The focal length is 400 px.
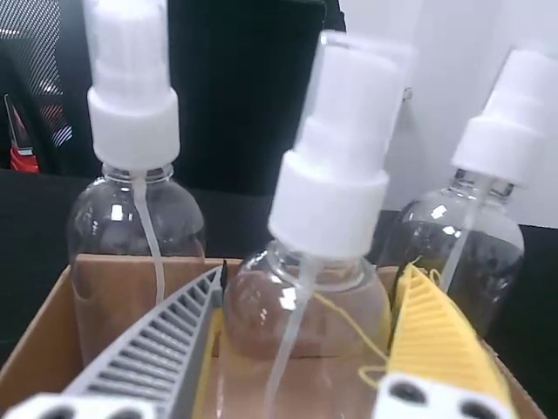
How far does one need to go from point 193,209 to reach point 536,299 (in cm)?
29.4

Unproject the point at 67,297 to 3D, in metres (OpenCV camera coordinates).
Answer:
(-0.081, 0.037, 0.161)

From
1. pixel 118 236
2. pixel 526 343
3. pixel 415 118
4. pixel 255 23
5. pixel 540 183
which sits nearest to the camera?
pixel 118 236

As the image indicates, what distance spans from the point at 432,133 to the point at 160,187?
146.2 centimetres

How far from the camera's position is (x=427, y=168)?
4.829ft

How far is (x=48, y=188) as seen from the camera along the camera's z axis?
34.7 centimetres

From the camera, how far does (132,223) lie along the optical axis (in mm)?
118

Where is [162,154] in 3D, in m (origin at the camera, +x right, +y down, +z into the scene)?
(-0.031, -0.015, 0.115)

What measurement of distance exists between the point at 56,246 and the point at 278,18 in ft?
1.106

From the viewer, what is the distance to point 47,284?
0.238 meters

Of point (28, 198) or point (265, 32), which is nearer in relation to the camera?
point (28, 198)

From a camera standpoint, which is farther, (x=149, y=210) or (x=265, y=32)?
(x=265, y=32)

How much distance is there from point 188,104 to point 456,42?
115.4 centimetres

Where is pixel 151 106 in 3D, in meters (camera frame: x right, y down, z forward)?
(-0.032, -0.026, 0.107)

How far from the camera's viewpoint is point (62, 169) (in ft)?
2.008

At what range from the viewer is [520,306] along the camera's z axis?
29.0 centimetres

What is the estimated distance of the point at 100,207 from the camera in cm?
11.9

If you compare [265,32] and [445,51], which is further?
[445,51]

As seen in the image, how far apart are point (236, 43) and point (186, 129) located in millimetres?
117

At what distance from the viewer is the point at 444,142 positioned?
1409 mm

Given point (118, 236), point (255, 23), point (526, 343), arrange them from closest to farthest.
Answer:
point (118, 236) → point (526, 343) → point (255, 23)

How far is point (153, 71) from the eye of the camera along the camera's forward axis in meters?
0.103

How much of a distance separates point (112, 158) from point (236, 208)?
0.843 feet
